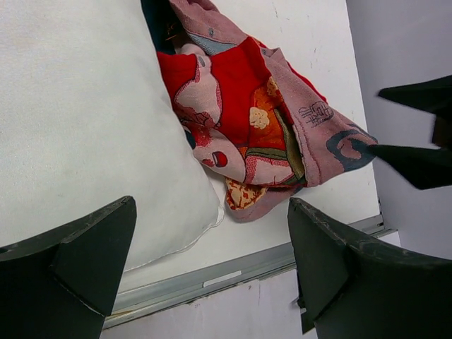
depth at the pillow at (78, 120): 198mm
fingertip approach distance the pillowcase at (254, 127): 210mm
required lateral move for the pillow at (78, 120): left
